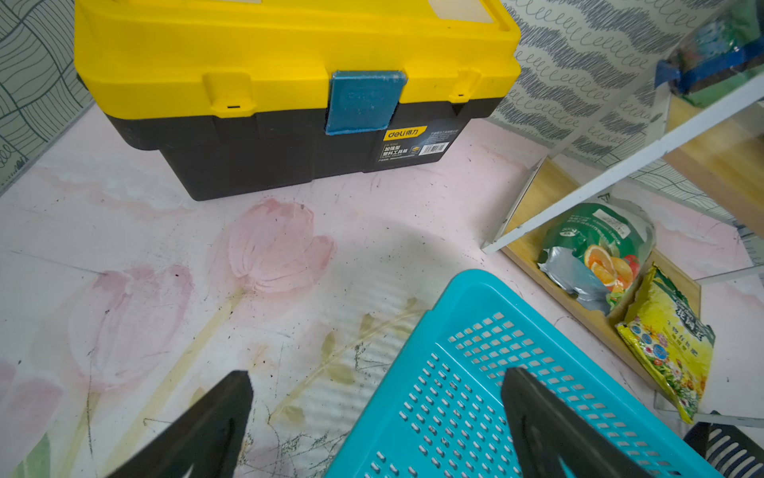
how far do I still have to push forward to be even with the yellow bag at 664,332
About 0.169 m.

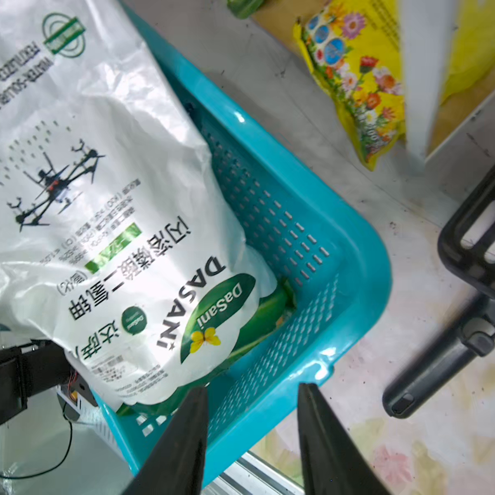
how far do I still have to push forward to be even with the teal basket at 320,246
About 0.157 m.

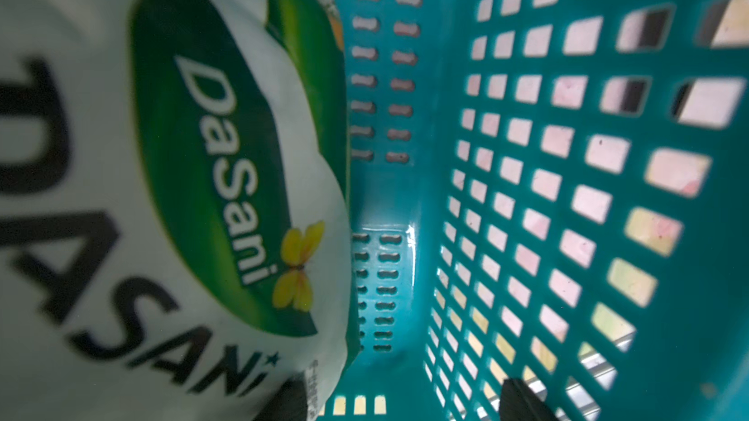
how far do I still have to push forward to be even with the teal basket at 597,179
About 0.021 m.

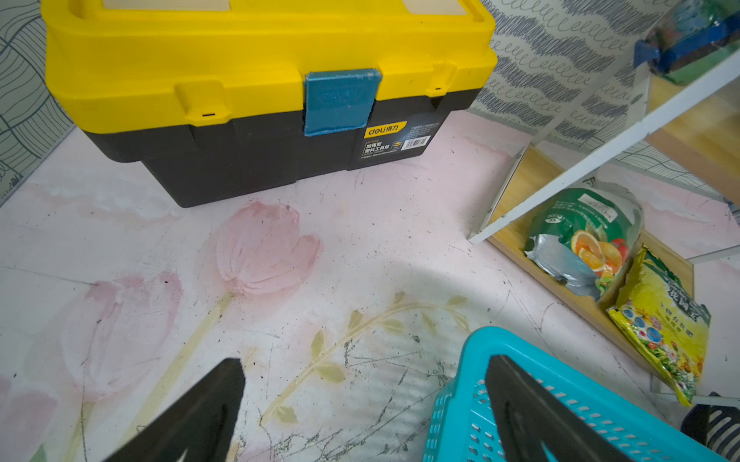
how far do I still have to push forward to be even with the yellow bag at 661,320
About 0.159 m.

